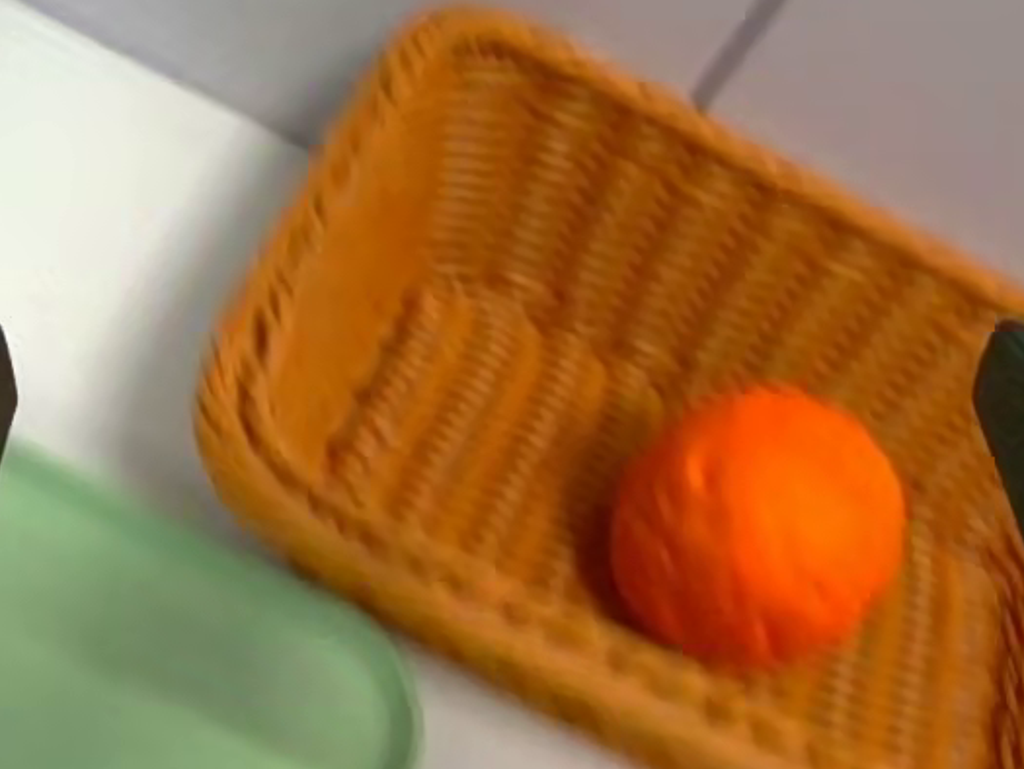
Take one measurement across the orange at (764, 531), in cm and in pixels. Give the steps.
True size ≈ 7.4 cm
Opposite edges: (621, 468), (890, 587)
Size in the image = √((890 − 621)² + (587 − 468)²) = 294 px
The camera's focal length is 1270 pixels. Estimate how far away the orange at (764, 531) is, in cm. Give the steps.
Distance from the camera = focal length × true size / size in the image = 1270 × 7.4 / 294 = 32.0 cm
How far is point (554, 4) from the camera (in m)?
0.376
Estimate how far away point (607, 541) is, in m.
0.384
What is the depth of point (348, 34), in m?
0.407
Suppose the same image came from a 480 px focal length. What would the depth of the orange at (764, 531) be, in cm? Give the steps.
Distance from the camera = focal length × true size / size in the image = 480 × 7.4 / 294 = 12.1 cm
